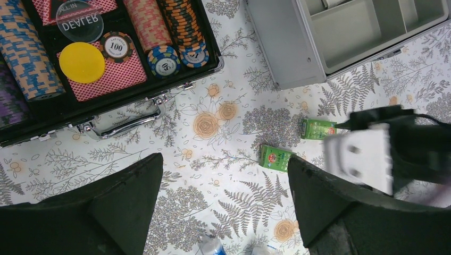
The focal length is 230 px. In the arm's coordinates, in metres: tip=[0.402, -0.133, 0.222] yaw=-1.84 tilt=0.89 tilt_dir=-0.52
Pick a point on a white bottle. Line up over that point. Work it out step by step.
White bottle: at (210, 244)
Where the gripper would land: (184, 138)
Error right in the picture ~ 0.038 m
Error up in the picture ~ -0.163 m
Picture right, in the arm's axes = (cos(yaw), sin(yaw)) = (cos(-1.84), sin(-1.84)) = (-0.266, -0.964)
Picture up, in the arm's axes = (-sin(yaw), cos(yaw)) = (0.964, -0.266)
Move = error right * picture right + error up * picture up = 0.038 * (-0.266, -0.964) + (-0.163) * (0.964, -0.266) = (-0.167, 0.007) m
Goal = tip + move = (0.402, -0.133) + (-0.167, 0.007) = (0.235, -0.126) m
Length of the move = sqrt((-0.167)**2 + 0.007**2) = 0.167 m
Lined up already (within 0.02 m)? 0.167 >= 0.02, so no
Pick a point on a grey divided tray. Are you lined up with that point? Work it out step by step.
Grey divided tray: at (314, 43)
Where the gripper would land: (184, 138)
Error right in the picture ~ 0.134 m
Error up in the picture ~ 0.117 m
Picture right, in the arm's axes = (cos(yaw), sin(yaw)) = (cos(-1.84), sin(-1.84)) = (-0.266, -0.964)
Picture up, in the arm's axes = (-sin(yaw), cos(yaw)) = (0.964, -0.266)
Move = error right * picture right + error up * picture up = 0.134 * (-0.266, -0.964) + 0.117 * (0.964, -0.266) = (0.077, -0.160) m
Goal = tip + move = (0.402, -0.133) + (0.077, -0.160) = (0.479, -0.293) m
Length of the move = sqrt(0.077**2 + (-0.160)**2) = 0.178 m
Lined up (within 0.02 m)? 0.178 >= 0.02, so no
